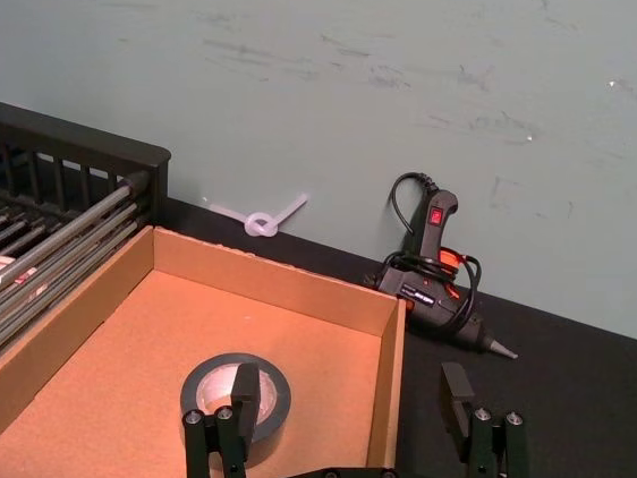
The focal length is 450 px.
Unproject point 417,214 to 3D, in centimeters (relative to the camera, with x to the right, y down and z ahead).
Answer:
(8.6, -2.1, 38.4)

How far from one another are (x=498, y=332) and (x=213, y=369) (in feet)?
0.784

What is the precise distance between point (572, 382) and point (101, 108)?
47.3 cm

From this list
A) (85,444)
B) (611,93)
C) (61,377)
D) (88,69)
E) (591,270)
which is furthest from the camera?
(88,69)

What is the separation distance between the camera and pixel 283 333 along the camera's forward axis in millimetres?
323

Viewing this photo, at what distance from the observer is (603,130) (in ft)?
1.034

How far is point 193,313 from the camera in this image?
0.324 meters

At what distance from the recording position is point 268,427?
0.752 ft

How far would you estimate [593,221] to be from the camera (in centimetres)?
34.9

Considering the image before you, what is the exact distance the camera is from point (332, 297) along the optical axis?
0.329m

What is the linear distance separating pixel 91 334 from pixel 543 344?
34.3 centimetres

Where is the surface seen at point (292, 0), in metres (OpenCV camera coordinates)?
(-0.019, -0.177, 0.332)

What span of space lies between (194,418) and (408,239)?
0.283m

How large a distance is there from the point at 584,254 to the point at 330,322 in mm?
221

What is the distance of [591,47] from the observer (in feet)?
0.962

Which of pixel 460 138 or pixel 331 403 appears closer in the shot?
pixel 331 403

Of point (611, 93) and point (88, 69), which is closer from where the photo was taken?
point (611, 93)

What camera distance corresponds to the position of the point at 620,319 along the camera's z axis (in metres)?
0.385

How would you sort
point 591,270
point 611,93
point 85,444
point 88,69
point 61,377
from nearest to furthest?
1. point 85,444
2. point 61,377
3. point 611,93
4. point 591,270
5. point 88,69

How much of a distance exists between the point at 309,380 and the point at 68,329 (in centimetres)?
14.9

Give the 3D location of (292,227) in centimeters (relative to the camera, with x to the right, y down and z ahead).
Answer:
(-2.4, -1.1, 42.9)

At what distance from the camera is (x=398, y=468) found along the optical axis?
0.252 m

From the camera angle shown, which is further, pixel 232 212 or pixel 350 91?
pixel 232 212
